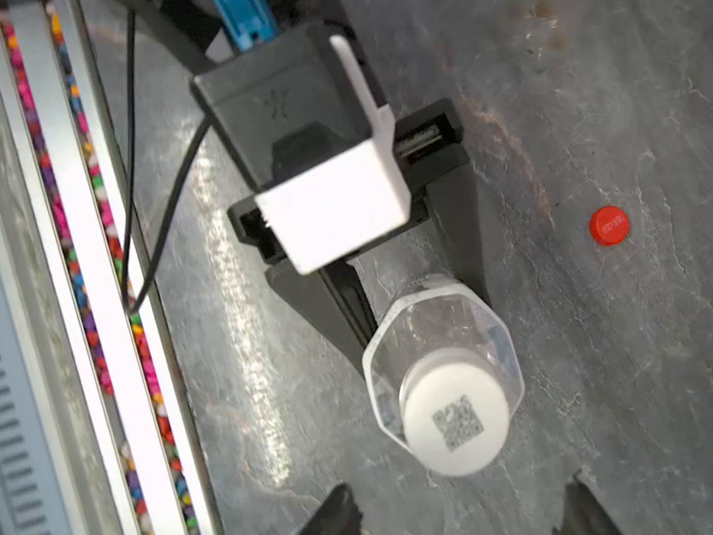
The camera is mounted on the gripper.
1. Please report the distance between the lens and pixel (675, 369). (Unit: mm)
297 millimeters
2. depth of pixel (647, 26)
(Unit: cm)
31.0 centimeters
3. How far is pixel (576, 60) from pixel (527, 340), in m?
0.217 meters
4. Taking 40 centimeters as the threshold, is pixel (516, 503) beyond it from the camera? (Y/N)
N
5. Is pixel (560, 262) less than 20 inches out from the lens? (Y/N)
Y
